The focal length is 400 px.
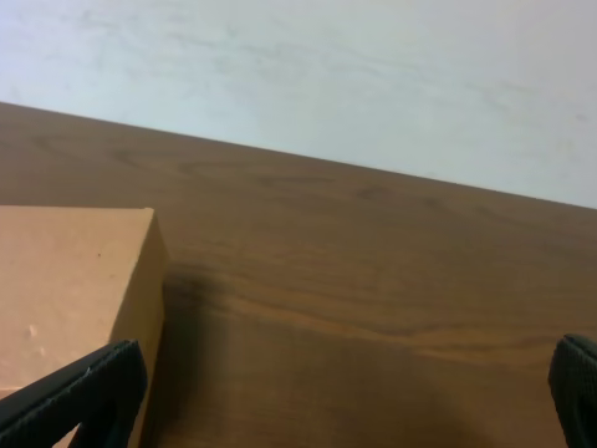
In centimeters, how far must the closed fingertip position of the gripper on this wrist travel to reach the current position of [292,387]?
20.5

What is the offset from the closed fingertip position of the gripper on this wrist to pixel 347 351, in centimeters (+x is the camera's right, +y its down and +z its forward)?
(3.1, 6.5, 21.9)

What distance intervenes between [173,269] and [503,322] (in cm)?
30.5

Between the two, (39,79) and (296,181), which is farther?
(39,79)

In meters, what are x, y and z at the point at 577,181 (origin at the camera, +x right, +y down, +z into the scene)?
(0.424, -0.065, 0.573)

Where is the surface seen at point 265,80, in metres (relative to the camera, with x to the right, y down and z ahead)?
(-0.045, -0.202, 0.572)

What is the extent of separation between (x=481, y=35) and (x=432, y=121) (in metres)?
0.125

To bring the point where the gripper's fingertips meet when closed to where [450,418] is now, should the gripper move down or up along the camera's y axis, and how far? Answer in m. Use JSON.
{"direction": "down", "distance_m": 0.101}

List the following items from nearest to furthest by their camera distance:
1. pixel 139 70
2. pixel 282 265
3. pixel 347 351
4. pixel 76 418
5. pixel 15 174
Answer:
pixel 76 418, pixel 347 351, pixel 282 265, pixel 15 174, pixel 139 70

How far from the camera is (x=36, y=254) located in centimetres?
22.1

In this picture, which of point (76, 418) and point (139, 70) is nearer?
point (76, 418)

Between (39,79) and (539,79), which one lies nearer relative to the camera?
(539,79)

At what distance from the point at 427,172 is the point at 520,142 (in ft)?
0.456

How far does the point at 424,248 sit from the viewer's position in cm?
44.6

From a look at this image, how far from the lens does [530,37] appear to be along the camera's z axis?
1.618 ft

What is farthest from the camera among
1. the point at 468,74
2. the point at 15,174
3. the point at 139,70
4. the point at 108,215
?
the point at 139,70

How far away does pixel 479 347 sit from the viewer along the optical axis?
327 mm

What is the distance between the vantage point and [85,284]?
0.204 m

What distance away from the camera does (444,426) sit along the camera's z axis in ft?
0.870

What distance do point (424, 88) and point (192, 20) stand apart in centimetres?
32.8

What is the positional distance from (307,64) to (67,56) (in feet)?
1.156

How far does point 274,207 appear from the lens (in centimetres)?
48.9

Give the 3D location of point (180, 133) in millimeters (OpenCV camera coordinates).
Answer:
(-179, -139, 639)

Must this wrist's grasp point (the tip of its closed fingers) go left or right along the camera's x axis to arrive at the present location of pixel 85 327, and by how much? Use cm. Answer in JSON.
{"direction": "left", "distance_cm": 9.9}

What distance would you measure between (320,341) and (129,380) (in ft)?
0.787

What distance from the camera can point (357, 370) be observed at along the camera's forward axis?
0.299m

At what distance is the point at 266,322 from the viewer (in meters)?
0.332
